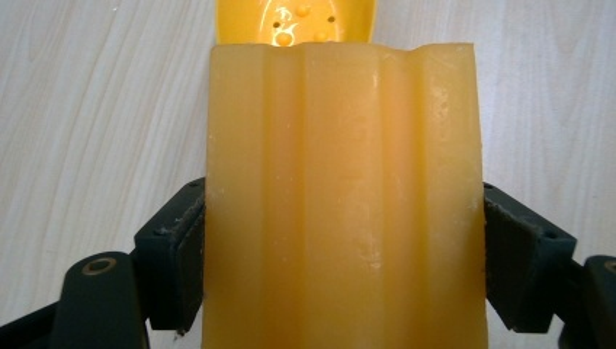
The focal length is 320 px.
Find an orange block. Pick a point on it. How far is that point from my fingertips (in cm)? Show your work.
Where the fingertips would meet: pixel (335, 195), depth ≈ 11.4 cm
Orange block: pixel (342, 197), depth ≈ 7.4 cm
Ahead = object depth − fingertip depth = 7.4 − 11.4 = -4.0 cm
Right of the fingertips ≈ -0.2 cm
Down from the fingertips ≈ -0.2 cm
Distance = √(ahead² + right² + down²) = √((-4.0)² + (-0.2)² + (-0.2)²) = 4.0 cm
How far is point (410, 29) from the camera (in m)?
0.200
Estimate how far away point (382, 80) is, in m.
0.077
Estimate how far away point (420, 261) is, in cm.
7.4
